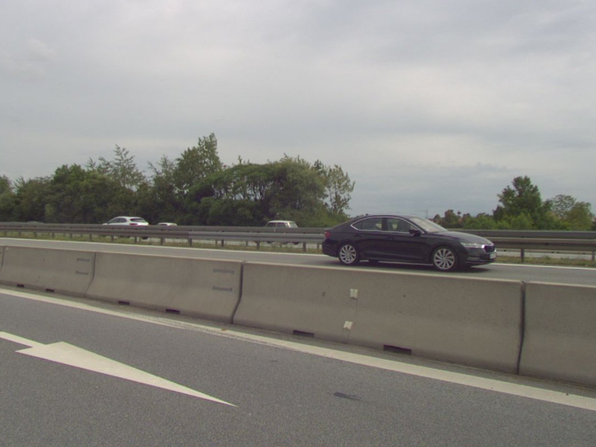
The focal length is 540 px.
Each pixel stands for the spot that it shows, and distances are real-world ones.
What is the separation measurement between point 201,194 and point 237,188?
9.80 metres

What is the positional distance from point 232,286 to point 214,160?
58932 millimetres

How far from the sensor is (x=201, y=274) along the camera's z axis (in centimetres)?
793

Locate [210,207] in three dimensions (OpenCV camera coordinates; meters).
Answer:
(-9.36, -1.70, 57.52)

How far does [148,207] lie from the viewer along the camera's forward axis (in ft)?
217

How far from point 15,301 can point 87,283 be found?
1.25 m

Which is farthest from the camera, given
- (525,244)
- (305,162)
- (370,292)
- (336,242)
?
(305,162)

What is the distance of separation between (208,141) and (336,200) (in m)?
17.2

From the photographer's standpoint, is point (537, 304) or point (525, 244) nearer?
point (537, 304)

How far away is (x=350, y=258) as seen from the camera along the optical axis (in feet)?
51.6

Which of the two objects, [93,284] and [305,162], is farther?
[305,162]

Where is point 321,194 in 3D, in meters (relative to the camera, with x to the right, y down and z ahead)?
(2.30, -2.92, 57.23)

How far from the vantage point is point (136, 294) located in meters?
8.53

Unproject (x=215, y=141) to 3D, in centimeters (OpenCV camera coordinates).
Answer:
(-1040, -999, 6708)

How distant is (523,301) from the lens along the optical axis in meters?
5.46

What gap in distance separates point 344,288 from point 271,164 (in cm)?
5397

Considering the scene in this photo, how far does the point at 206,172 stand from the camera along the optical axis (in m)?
68.7

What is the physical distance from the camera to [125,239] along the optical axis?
32116mm

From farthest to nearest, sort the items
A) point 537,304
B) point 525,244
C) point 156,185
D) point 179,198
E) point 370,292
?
point 156,185, point 179,198, point 525,244, point 370,292, point 537,304

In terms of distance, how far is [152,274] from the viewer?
8498 mm

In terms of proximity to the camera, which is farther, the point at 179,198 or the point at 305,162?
the point at 179,198

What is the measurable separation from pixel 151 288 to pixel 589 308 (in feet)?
19.2

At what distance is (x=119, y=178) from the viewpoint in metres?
76.2
